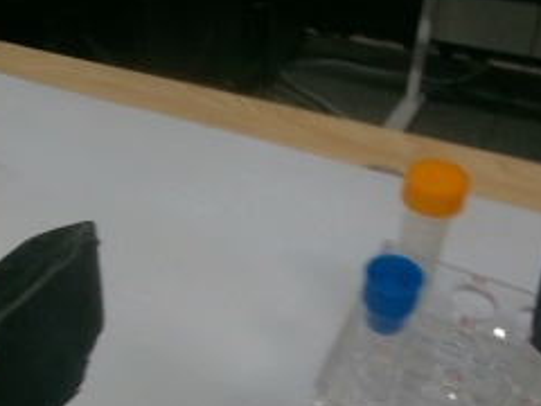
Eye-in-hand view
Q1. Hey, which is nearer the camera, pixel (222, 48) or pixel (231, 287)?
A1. Pixel (231, 287)

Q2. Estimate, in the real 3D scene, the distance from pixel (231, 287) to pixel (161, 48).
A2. 146.8 cm

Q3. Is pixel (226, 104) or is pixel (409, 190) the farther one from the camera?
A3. Pixel (226, 104)

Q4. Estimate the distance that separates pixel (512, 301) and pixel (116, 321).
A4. 19.5 cm

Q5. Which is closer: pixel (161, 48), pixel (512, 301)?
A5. Pixel (512, 301)

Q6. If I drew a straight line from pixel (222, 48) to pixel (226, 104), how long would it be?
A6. 119.3 cm

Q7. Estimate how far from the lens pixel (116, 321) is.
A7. 26.4 cm

